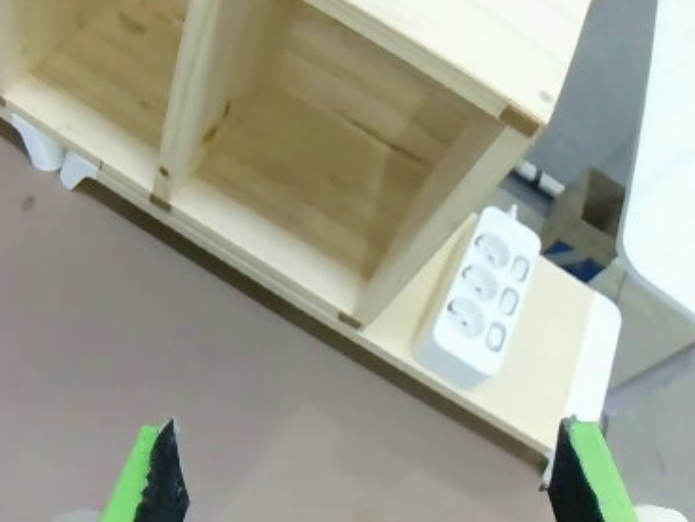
1. distance camera the spot at (63, 449)
I need it in inches.
19.8
2. I want to know how far the spot at (176, 375) is from the camera. I need it in inches.
22.4
3. Estimate how far from the lens the spot at (554, 161) is. I need it in inches.
92.6
